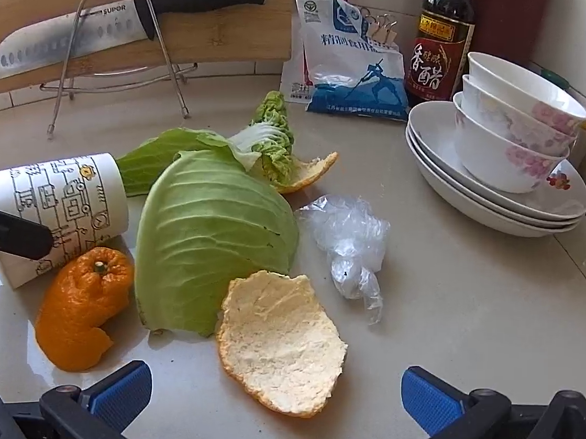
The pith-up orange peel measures 2.5 inches across.
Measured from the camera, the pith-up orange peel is 7.5 inches away.
